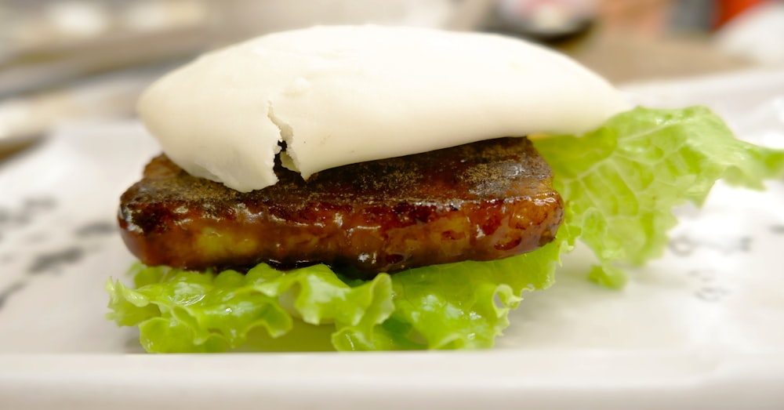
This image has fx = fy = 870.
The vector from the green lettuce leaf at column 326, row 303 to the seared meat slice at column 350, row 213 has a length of two centimetres.
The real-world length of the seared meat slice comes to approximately eight centimetres.
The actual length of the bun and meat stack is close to ten centimetres.
